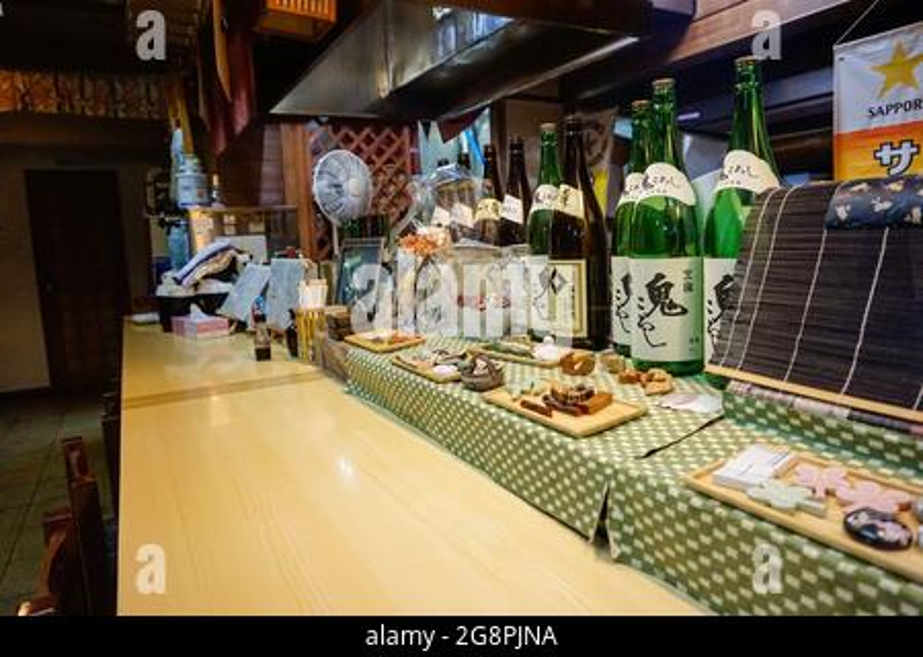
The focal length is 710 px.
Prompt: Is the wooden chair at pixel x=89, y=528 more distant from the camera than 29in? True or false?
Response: true

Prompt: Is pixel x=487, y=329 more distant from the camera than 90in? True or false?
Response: false

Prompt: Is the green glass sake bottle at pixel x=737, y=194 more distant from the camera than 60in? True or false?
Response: false

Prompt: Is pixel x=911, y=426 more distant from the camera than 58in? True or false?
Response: false

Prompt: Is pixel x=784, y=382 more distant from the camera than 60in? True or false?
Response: false

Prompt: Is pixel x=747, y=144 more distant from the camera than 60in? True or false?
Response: false

